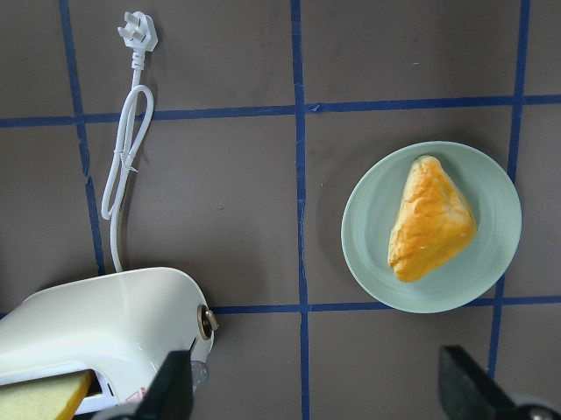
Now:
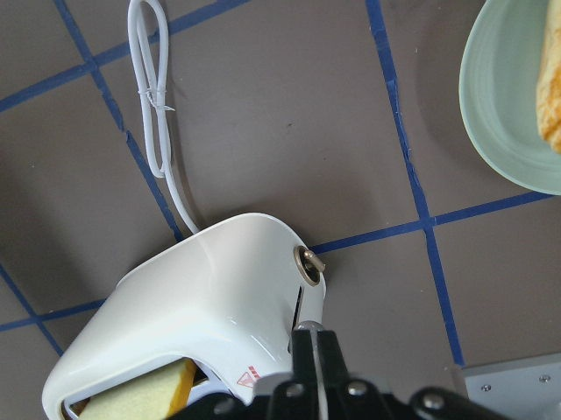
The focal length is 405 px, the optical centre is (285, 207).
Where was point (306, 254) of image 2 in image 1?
[206, 312]
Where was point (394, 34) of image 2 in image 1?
[310, 170]
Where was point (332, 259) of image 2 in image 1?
[226, 321]
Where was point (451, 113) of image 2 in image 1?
[336, 233]
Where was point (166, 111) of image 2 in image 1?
[130, 171]
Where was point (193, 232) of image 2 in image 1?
[117, 270]
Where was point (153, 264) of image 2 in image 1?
[74, 290]
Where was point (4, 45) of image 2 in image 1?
[11, 82]
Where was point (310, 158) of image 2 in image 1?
[230, 237]
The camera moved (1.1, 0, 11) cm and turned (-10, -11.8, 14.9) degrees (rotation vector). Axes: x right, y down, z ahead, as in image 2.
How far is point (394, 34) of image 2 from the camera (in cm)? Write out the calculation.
Match in image 1: (310, 170)
Lens distortion: small
With the camera's turn undone = (310, 170) rotated by (10, 11.8, -14.9) degrees = (377, 78)
Disparity in y = 78 - 34 = 44 px
Pixels from centre = 78 - 207 = -129 px
Depth = (focal length · move down - pixels from centre · move ahead) / disparity = (405 · 0 - (-129) · 11) / 44 = (0 - (-1419)) / 44 = 1419 / 44 = 32.2 cm
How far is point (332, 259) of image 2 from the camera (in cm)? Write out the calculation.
Match in image 1: (226, 321)
Lens distortion: small
With the camera's turn undone = (226, 321) rotated by (10, 11.8, -14.9) degrees = (331, 248)
Disparity in y = 248 - 259 = -11 px
Pixels from centre = 248 - 207 = 41 px
Depth = (focal length · move down - pixels from centre · move ahead) / disparity = (405 · 0 - 41 · 11) / (-11) = (0 - 451) / (-11) = -451 / (-11) = 41.0 cm
